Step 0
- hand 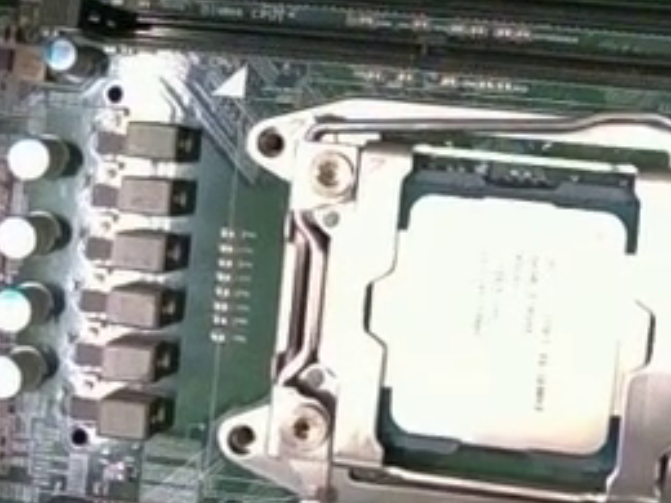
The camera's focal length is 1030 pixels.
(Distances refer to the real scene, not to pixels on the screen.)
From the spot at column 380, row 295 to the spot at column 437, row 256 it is 1.3 centimeters.
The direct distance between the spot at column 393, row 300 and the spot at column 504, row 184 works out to 2.9 centimeters.
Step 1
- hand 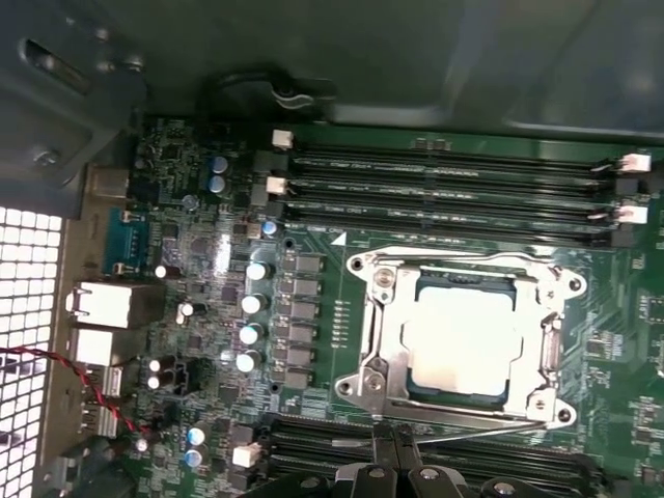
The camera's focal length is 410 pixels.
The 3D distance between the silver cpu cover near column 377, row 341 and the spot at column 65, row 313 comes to 13.3 centimeters.
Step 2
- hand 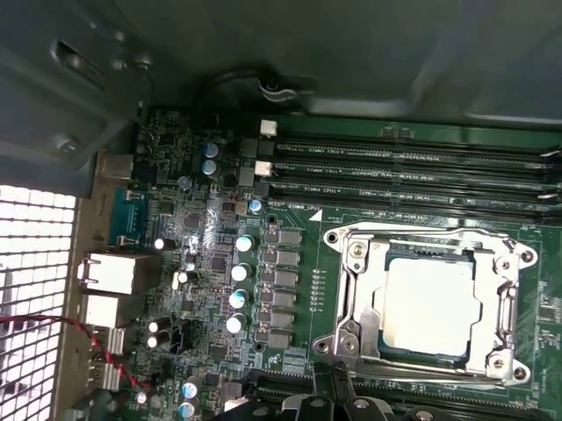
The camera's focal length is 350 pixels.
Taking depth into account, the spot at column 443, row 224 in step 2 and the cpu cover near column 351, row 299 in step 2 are 6.0 centimeters apart.
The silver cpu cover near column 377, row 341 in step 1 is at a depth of 18.1 centimeters.
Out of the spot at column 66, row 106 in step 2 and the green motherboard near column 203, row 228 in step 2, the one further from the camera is the green motherboard near column 203, row 228 in step 2.
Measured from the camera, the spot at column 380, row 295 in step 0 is 18.6 centimeters away.
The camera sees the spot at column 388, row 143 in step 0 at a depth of 18.6 centimeters.
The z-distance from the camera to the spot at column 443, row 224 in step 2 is 17.4 centimeters.
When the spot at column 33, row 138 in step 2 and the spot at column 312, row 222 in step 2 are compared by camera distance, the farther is the spot at column 312, row 222 in step 2.
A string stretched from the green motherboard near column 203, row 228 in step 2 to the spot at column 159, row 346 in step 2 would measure 6.9 centimeters.
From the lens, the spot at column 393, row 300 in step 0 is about 18.6 centimeters away.
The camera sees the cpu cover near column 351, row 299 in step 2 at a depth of 17.4 centimeters.
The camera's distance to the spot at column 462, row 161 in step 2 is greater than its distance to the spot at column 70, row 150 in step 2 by 4.4 centimeters.
